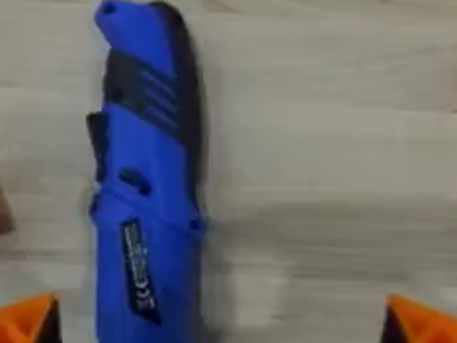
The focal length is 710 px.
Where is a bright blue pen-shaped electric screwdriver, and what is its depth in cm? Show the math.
Location: (145, 127)
Edge pixels: (96, 233), (204, 231)
Span in pixels = √((204 − 96)² + (233 − 231)²) = 108 px
Real span ≈ 5.2 cm
Distance = focal length × real span / span in pixels = 710 × 5.2 / 108 = 34.2 cm
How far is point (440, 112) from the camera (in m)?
0.377
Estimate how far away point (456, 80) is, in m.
0.377
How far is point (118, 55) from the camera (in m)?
0.344
